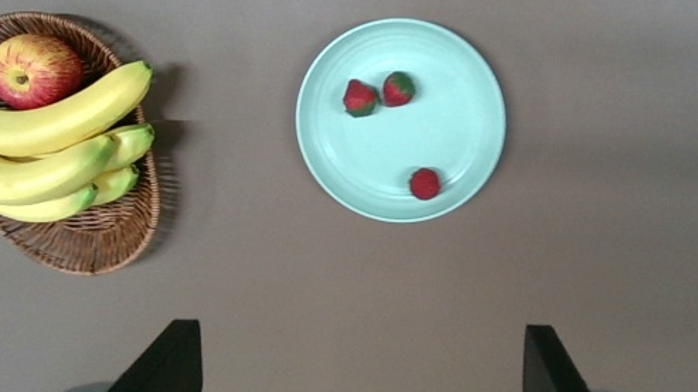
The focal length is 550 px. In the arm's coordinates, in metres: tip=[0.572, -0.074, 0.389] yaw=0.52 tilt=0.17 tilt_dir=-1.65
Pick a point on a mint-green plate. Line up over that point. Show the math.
Mint-green plate: pixel (363, 160)
Going straight down, the gripper lands at: (425, 122)
Error right in the picture ~ -0.063 m
Error up in the picture ~ -0.040 m
Picture right, in the arm's axes = (cos(yaw), sin(yaw)) = (cos(0.52), sin(0.52)) = (0.868, 0.497)
Picture up, in the arm's axes = (-sin(yaw), cos(yaw)) = (-0.497, 0.868)
Move = error right * picture right + error up * picture up = -0.063 * (0.868, 0.497) + (-0.040) * (-0.497, 0.868) = (-0.035, -0.066) m
Target = tip + move = (0.572, -0.074) + (-0.035, -0.066) = (0.537, -0.140) m
Length of the move = sqrt((-0.035)**2 + (-0.066)**2) = 0.075 m
Lined up before the move (within 0.02 m)? 0.075 >= 0.02, so no
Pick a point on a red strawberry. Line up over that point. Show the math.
Red strawberry: pixel (360, 99)
Going straight down, the gripper lands at: (425, 122)
Error right in the picture ~ -0.060 m
Error up in the picture ~ 0.026 m
Picture right, in the arm's axes = (cos(yaw), sin(yaw)) = (cos(0.52), sin(0.52)) = (0.868, 0.497)
Picture up, in the arm's axes = (-sin(yaw), cos(yaw)) = (-0.497, 0.868)
Move = error right * picture right + error up * picture up = -0.060 * (0.868, 0.497) + 0.026 * (-0.497, 0.868) = (-0.065, -0.007) m
Target = tip + move = (0.572, -0.074) + (-0.065, -0.007) = (0.507, -0.081) m
Length of the move = sqrt((-0.065)**2 + (-0.007)**2) = 0.065 m
Lined up before the move (within 0.02 m)? 0.065 >= 0.02, so no
